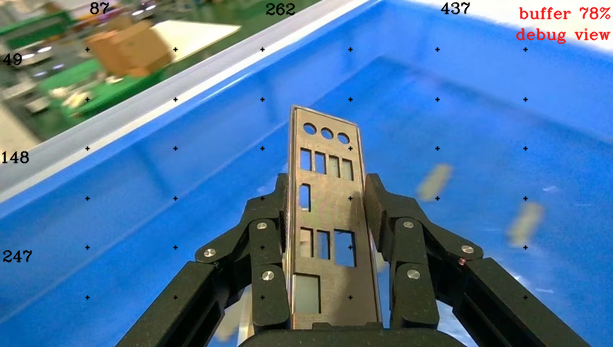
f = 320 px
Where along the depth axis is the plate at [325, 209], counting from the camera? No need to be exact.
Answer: 150 millimetres
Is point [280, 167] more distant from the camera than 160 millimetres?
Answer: yep
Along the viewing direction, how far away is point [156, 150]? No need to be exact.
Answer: 231 millimetres
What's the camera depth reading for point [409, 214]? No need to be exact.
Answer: 125 millimetres
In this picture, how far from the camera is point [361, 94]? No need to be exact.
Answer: 344 millimetres
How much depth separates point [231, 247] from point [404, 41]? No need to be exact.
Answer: 256 millimetres
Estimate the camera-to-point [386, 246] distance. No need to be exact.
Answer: 130 millimetres
